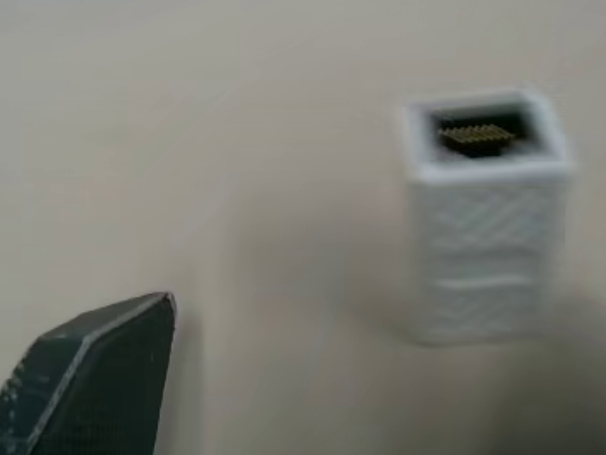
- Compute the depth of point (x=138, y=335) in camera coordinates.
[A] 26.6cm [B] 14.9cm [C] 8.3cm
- C
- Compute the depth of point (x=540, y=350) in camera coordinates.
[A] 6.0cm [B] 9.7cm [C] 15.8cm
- B
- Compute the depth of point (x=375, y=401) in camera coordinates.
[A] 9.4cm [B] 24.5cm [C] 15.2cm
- A
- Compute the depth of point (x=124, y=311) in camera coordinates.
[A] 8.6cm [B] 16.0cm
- A
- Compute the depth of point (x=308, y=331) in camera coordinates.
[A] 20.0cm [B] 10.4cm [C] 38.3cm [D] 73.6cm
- B
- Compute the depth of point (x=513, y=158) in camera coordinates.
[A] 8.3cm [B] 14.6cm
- A
